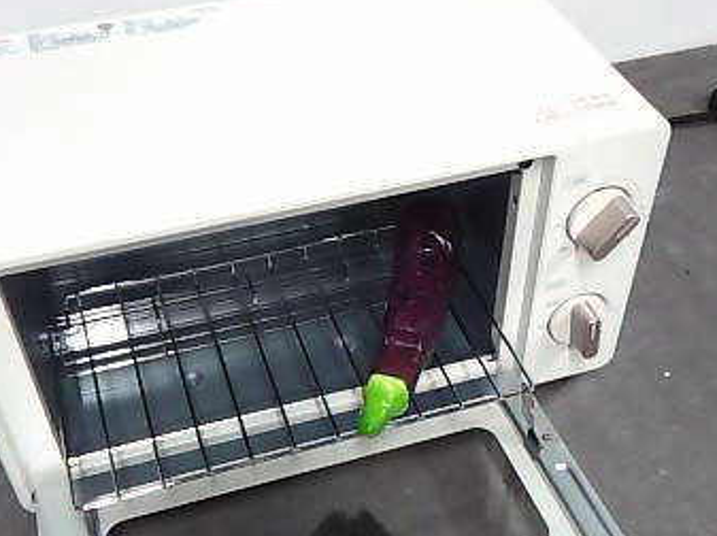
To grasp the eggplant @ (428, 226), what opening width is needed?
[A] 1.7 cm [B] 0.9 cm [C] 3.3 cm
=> C
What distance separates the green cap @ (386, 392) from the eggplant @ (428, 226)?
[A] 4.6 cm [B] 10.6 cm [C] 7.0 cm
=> B
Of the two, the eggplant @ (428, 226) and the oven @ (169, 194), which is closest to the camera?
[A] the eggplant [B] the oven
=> B
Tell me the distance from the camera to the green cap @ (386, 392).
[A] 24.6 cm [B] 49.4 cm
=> B
